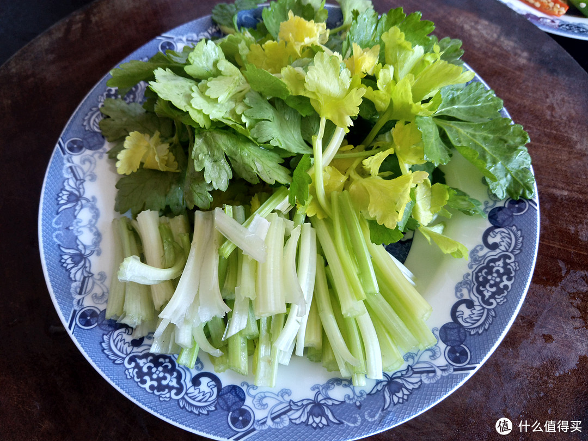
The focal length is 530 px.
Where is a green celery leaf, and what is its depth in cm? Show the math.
Position in the image: (495, 153)
Endpoints: (434, 118), (534, 188)
Size in the image = √((534 − 434)² + (188 − 118)²) = 122 px
True size ≈ 6.5 cm
Distance = focal length × true size / size in the image = 530 × 6.5 / 122 = 28.2 cm
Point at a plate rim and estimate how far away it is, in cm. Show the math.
Position in the image: (171, 420)
Endpoints: (37, 226), (500, 339)
Size in the image = √((500 − 37)² + (339 − 226)²) = 477 px
True size ≈ 24.0 cm
Distance = focal length × true size / size in the image = 530 × 24.0 / 477 = 26.7 cm
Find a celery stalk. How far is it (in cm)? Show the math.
Position in the image: (330, 317)
Endpoints: (316, 259), (341, 368)
Size in the image = √((341 − 316)² + (368 − 259)²) = 112 px
True size ≈ 5.6 cm
Distance = focal length × true size / size in the image = 530 × 5.6 / 112 = 26.5 cm
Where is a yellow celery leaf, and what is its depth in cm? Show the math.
Position in the image: (384, 196)
Endpoints: (354, 204), (428, 175)
Size in the image = √((428 − 354)² + (204 − 175)²) = 79 px
True size ≈ 3.8 cm
Distance = focal length × true size / size in the image = 530 × 3.8 / 79 = 25.5 cm
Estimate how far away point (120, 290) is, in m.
0.276
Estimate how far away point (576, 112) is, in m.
0.340
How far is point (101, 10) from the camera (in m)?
0.364
